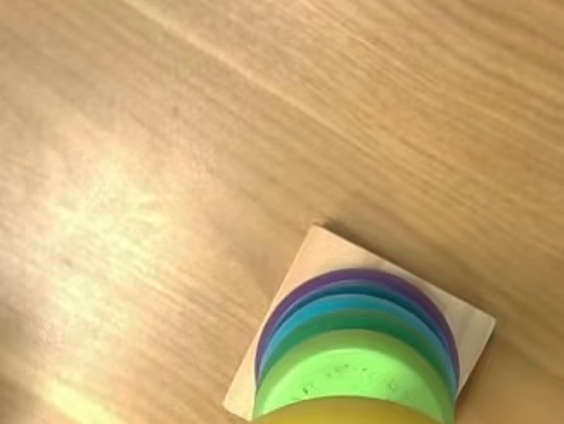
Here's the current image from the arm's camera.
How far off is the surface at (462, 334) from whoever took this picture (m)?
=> approximately 0.257 meters
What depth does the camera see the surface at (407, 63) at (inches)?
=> approximately 11.1 inches
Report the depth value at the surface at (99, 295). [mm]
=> approximately 297 millimeters
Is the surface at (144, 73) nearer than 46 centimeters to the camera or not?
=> yes
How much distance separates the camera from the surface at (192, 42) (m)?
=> approximately 0.293 meters
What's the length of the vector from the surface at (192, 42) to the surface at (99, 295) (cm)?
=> approximately 11.4 centimeters
